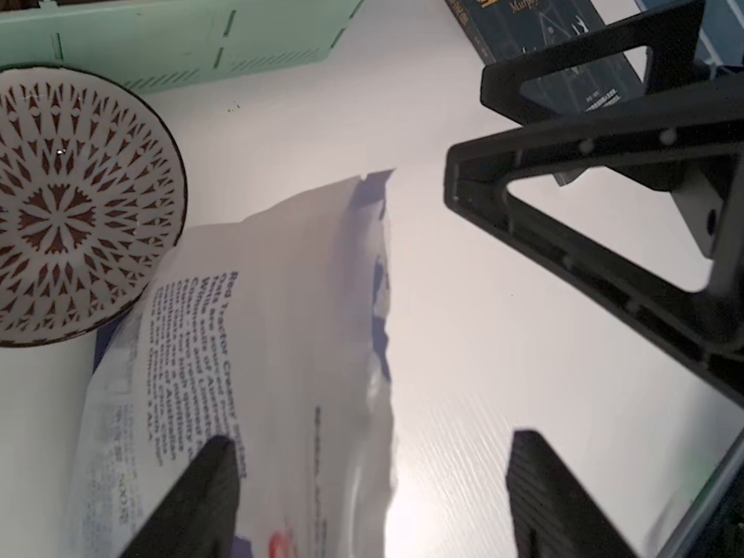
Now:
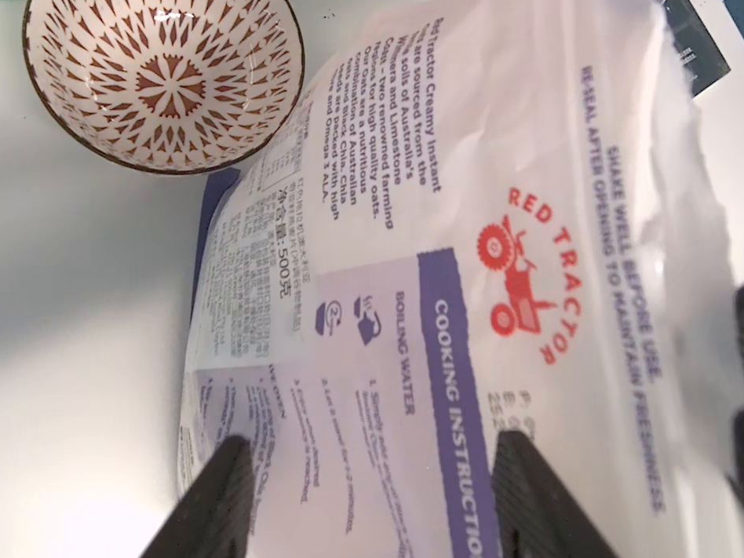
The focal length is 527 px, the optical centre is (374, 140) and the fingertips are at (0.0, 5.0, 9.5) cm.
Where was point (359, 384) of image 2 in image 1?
out of view
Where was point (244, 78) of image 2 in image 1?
[135, 202]
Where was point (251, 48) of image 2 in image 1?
[140, 171]
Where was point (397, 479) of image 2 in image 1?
out of view
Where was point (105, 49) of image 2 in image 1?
out of view
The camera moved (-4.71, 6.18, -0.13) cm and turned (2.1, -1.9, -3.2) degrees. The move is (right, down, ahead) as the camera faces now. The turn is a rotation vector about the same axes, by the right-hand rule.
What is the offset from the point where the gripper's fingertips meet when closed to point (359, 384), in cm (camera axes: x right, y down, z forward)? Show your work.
Match in image 1: out of view, so can't triangulate
Estimated depth ≈ 12.2 cm
Right of the camera ≈ -0.3 cm
Down from the camera ≈ 5.3 cm
Offset = (right, down, depth) − fingertips = (-0.3, 5.3, 12.2) − (0.0, 5.0, 9.5) = (-0.3, 0.3, 2.7) cm
Between the fingers? no
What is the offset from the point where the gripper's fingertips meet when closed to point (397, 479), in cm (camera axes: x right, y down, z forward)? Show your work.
Match in image 1: out of view, so can't triangulate
Estimated depth ≈ 11.4 cm
Right of the camera ≈ 0.5 cm
Down from the camera ≈ 6.8 cm
Offset = (right, down, depth) − fingertips = (0.5, 6.8, 11.4) − (0.0, 5.0, 9.5) = (0.5, 1.8, 1.9) cm
Between the fingers? no
